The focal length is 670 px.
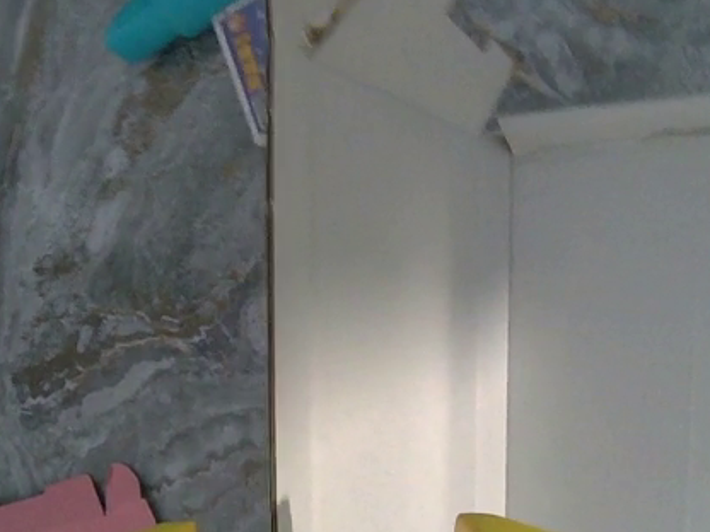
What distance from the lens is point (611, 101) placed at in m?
0.248

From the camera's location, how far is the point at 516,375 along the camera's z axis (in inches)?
10.39

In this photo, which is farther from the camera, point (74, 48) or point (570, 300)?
point (74, 48)

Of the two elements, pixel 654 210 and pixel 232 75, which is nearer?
pixel 654 210

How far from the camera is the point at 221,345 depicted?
0.313 m

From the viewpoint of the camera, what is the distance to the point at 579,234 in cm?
25.3

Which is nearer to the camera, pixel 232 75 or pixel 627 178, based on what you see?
pixel 627 178

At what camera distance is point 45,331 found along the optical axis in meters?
0.354

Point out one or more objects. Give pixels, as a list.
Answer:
- box (388, 318)

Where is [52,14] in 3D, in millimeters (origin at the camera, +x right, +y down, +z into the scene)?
(-156, -129, 340)

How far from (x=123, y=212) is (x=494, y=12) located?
19.5 centimetres

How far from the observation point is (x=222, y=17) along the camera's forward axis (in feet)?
0.930

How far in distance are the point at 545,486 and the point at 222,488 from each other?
0.152 m

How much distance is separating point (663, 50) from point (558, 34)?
1.41 inches

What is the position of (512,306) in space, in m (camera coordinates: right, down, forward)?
(0.061, 0.016, 0.263)

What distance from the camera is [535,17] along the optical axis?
255mm

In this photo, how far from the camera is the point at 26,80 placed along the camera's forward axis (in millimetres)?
349

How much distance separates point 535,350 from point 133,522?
0.218 metres
